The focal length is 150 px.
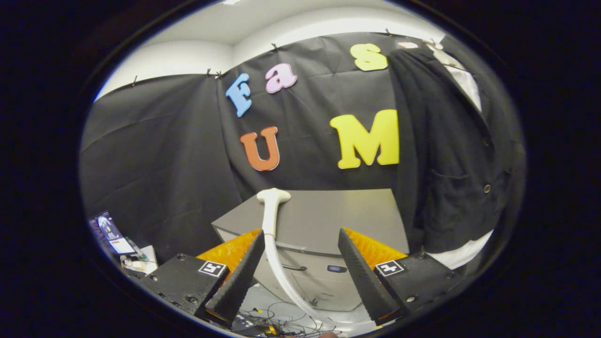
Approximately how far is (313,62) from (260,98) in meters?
0.42

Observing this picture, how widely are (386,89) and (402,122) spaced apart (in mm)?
489

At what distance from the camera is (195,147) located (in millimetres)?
739

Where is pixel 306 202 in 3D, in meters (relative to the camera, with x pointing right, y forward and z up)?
(0.005, 0.508, -0.122)

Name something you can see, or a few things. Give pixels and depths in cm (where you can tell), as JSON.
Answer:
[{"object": "lit screen", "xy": [110, 232]}, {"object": "handle", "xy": [291, 268], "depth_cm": 28.7}, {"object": "black jacket", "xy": [446, 155]}, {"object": "grey cabinet", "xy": [329, 215], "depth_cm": 40.1}]

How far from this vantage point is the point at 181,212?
0.64 meters

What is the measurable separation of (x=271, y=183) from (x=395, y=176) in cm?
75.7

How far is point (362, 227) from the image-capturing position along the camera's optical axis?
31.8 centimetres

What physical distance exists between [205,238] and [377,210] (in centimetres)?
104.0

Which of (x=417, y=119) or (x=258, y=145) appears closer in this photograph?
(x=417, y=119)

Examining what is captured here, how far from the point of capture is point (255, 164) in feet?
3.14

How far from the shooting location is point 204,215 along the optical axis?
79.2cm

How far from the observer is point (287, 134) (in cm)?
84.2

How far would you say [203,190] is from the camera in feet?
2.64

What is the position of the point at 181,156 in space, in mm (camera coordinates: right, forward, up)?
(-718, 656, 100)

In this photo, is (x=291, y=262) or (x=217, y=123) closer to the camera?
(x=291, y=262)

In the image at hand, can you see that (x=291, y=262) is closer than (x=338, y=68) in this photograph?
Yes

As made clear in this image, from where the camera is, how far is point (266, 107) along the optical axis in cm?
80.7
